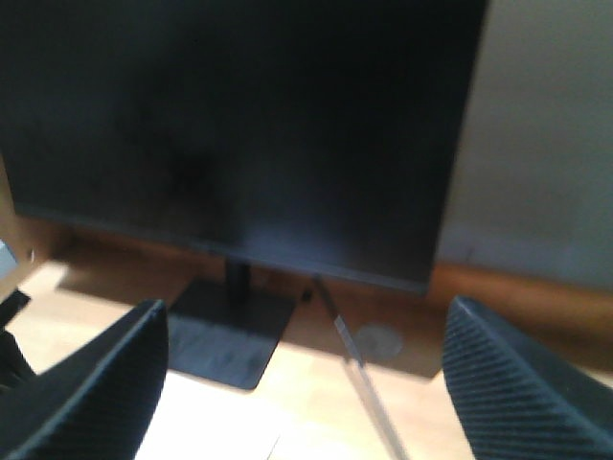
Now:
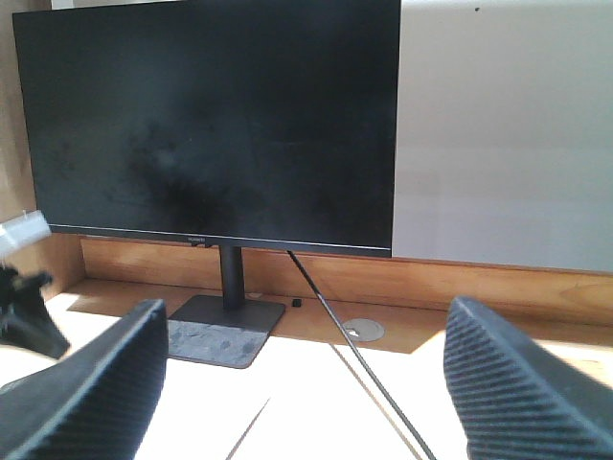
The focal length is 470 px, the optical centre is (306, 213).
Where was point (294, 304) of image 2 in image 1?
[304, 297]
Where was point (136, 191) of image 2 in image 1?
[127, 185]
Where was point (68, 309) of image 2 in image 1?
[57, 285]
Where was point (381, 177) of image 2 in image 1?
[429, 209]
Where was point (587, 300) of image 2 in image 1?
out of view
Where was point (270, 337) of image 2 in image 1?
[278, 347]
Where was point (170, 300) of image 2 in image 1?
[168, 282]
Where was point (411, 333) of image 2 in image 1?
[434, 350]
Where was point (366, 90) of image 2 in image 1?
[423, 102]
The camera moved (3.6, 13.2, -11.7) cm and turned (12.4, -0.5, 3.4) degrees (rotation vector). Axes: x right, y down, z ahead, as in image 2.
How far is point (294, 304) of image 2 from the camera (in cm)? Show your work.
Same point in image 1: (304, 297)
Lens distortion: small
Corrected for the turn = (304, 297) rotated by (-12.4, 0.5, -3.4) degrees = (317, 408)
Shift in y = 408 - 304 = 104 px
Pixels from centre = 408 - 213 = 195 px
Depth = (focal length * move down - pixels from centre * move ahead) / shift = (470 * 13.2 - 195 * (-11.7)) / 104 = (6204 - (-2281.5)) / 104 = 8485.5 / 104 = 81.6 cm
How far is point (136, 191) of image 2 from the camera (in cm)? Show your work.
Same point in image 1: (127, 185)
Lens distortion: small
Corrected for the turn = (127, 185) rotated by (-12.4, 0.5, -3.4) degrees = (131, 298)
Shift in y = 298 - 191 = 107 px
Pixels from centre = 298 - 213 = 85 px
Depth = (focal length * move down - pixels from centre * move ahead) / shift = (470 * 13.2 - 85 * (-11.7)) / 107 = (6204 - (-994.5)) / 107 = 7198.5 / 107 = 67.3 cm
